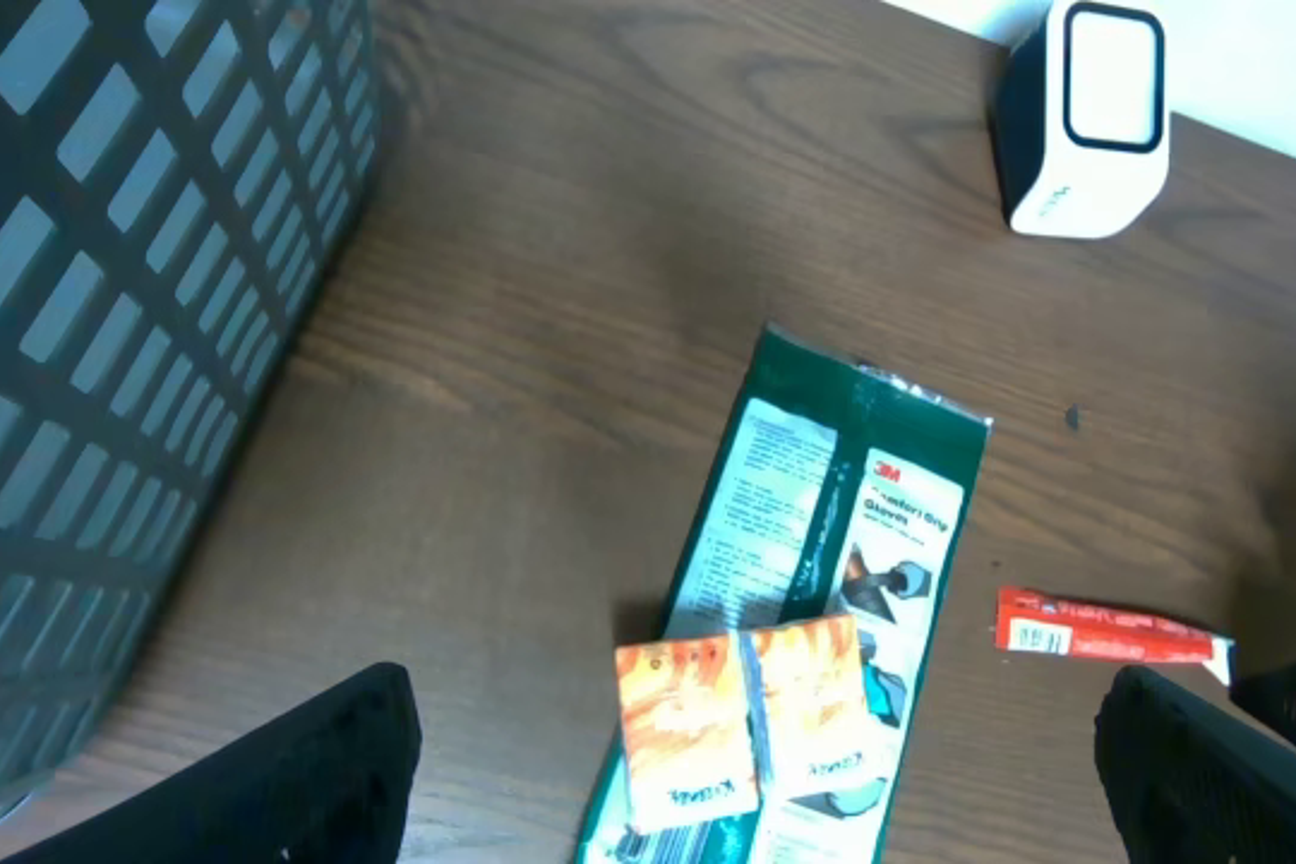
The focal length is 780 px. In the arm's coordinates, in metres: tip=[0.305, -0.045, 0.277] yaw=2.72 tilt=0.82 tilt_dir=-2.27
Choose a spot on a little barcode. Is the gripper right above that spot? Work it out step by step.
Little barcode: pixel (1030, 637)
Where the gripper would land: (571, 695)
Gap right in the image ≈ 0.242 m
Gap up in the image ≈ 0.032 m
Image right, in the arm's axes = (cos(yaw), sin(yaw)) = (cos(2.72), sin(2.72)) = (-0.912, 0.409)
Image up, in the arm's axes = (-sin(yaw), cos(yaw)) = (-0.409, -0.912)
Move = gap right × image right + gap up × image up = 0.242 × (-0.912, 0.409) + 0.032 × (-0.409, -0.912) = (-0.234, 0.070) m
Goal = tip + move = (0.305, -0.045) + (-0.234, 0.070) = (0.071, 0.025) m
Length of the move = √((-0.234)² + 0.070²) = 0.244 m
Lined up (within 0.02 m)? 0.244 ≥ 0.02, so no
